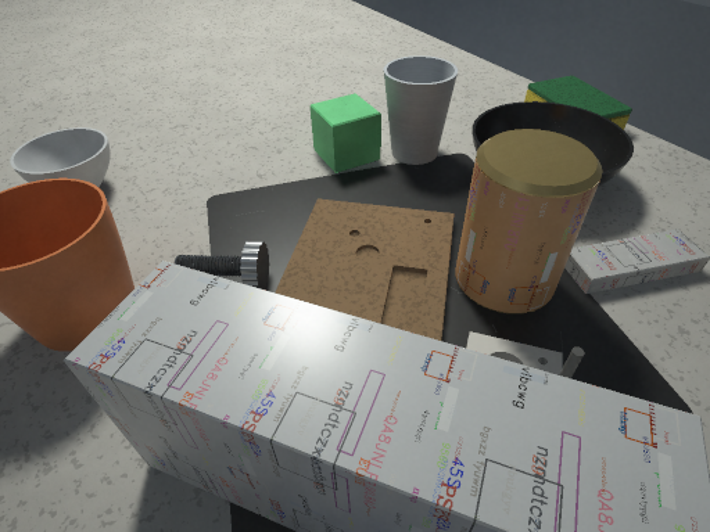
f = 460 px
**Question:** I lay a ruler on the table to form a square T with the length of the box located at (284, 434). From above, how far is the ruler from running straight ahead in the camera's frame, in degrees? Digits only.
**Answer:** 22

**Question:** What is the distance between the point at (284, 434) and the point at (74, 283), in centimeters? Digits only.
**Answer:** 19.2

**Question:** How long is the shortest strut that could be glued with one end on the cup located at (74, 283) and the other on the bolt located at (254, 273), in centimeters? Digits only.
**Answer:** 3.0

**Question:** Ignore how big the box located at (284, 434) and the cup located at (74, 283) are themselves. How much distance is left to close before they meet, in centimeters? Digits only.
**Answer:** 7.4

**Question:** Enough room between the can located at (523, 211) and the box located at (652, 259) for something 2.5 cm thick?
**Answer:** Nope

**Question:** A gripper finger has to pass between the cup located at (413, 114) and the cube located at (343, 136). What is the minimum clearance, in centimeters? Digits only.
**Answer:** 0.9

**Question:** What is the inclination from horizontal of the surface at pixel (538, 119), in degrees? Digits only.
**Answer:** 62

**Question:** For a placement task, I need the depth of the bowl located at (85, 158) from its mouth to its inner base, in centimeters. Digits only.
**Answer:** 3.8

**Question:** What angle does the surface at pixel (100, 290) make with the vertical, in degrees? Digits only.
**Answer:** 7

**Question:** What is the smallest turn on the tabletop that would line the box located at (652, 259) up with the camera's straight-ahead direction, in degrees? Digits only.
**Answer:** 79

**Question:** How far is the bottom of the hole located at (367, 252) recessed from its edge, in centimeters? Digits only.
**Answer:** 0.4

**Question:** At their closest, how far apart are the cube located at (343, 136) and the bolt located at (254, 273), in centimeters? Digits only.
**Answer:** 14.3

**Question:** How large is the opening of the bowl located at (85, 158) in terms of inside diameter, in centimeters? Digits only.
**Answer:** 7.8

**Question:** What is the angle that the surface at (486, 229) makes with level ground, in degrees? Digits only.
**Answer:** 90

